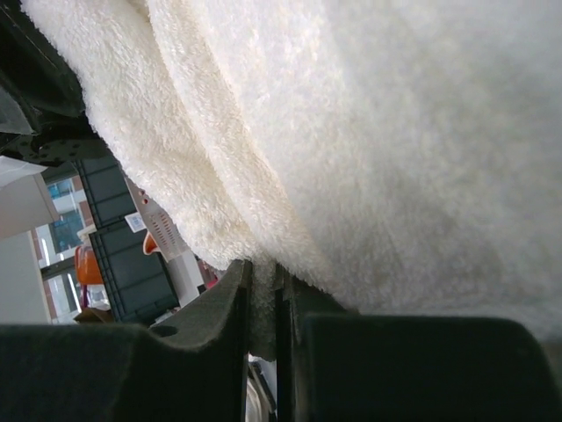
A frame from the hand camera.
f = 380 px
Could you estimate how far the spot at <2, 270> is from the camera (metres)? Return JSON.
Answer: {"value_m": 2.369}
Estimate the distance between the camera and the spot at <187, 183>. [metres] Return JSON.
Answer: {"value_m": 0.151}
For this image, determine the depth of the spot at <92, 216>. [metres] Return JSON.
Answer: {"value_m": 2.328}
